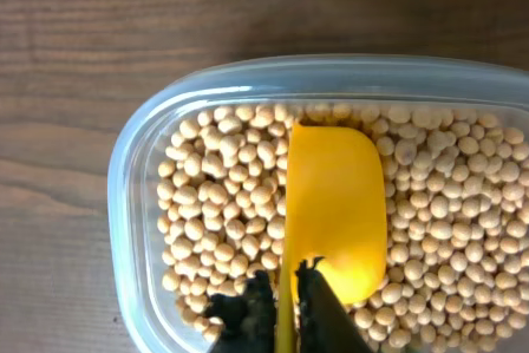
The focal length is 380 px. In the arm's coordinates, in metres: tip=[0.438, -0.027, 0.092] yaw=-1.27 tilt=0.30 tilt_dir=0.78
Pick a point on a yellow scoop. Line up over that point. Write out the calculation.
Yellow scoop: pixel (337, 224)
Spot straight below the gripper: (291, 245)
Error right in the image ≈ 0.015 m
Error up in the image ≈ 0.015 m
Image right, in the arm's axes = (cos(yaw), sin(yaw)) = (cos(-1.27), sin(-1.27)) = (0.296, -0.955)
Image up, in the arm's axes = (-sin(yaw), cos(yaw)) = (0.955, 0.296)
Move = error right · image right + error up · image up = 0.015 · (0.296, -0.955) + 0.015 · (0.955, 0.296) = (0.019, -0.010) m
New position = tip + move = (0.438, -0.027) + (0.019, -0.010) = (0.457, -0.037) m
Length of the move = √(0.019² + (-0.010)²) = 0.021 m
Lined up before moving (within 0.02 m)? 0.021 ≥ 0.02, so no
